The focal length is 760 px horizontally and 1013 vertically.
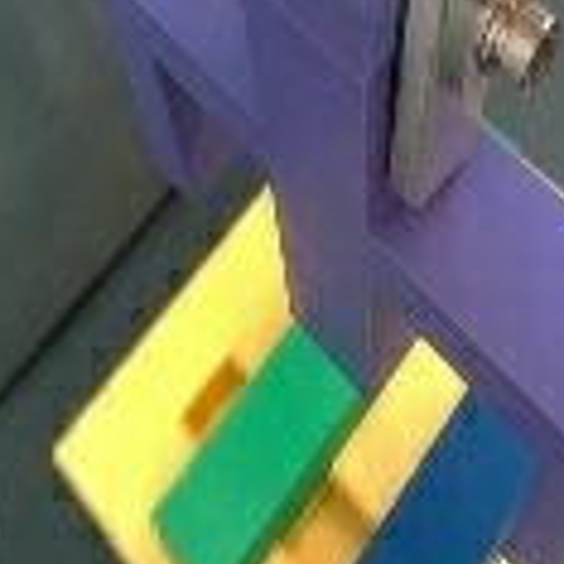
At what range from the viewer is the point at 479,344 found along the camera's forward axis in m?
0.146

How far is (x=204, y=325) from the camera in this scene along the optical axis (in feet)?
1.192

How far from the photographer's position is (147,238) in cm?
45.0

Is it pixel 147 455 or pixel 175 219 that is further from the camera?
pixel 175 219

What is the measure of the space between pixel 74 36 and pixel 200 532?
0.226 meters

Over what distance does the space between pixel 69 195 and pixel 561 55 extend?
0.303 m

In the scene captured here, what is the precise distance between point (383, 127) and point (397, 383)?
0.689ft

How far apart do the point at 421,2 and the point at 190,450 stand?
0.822 ft

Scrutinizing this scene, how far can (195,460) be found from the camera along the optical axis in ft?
1.018

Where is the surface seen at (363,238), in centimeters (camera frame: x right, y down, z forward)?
(1.8, -0.7, 16.1)

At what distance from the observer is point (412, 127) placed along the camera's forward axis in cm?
13.3

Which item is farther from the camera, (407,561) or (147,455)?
(147,455)

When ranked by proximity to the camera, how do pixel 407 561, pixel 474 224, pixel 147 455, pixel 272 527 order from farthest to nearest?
pixel 147 455 → pixel 272 527 → pixel 407 561 → pixel 474 224

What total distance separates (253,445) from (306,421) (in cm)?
2.3

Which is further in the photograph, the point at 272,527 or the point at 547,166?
the point at 547,166

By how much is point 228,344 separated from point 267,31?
22.3cm

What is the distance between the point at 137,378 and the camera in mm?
358

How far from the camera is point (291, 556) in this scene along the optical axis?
34.3cm

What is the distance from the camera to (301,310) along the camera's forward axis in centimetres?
22.3

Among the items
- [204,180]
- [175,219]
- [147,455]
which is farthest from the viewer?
[175,219]

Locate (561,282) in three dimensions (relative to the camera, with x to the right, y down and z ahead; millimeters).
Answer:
(56, 0, 149)

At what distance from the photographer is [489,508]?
0.289 m

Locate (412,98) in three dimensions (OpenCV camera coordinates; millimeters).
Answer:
(23, -24, 129)
